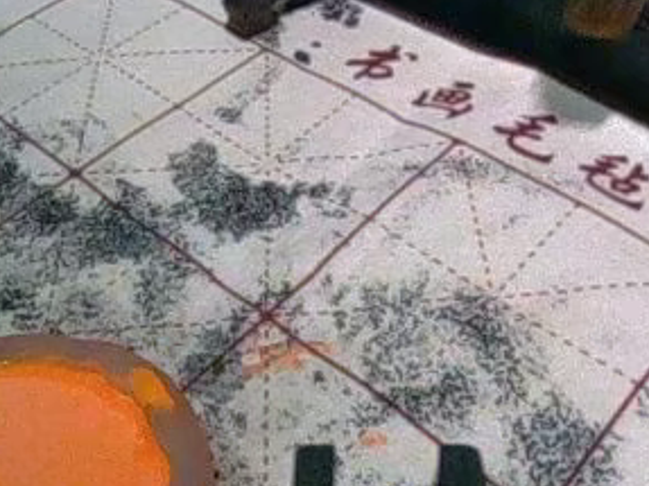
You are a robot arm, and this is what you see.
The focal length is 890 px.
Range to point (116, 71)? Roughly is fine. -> 0.37 metres
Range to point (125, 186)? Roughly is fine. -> 0.32 metres
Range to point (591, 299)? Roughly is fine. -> 0.27 metres
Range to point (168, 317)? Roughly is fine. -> 0.28 metres
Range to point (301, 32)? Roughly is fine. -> 0.38 metres
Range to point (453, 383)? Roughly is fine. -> 0.26 metres
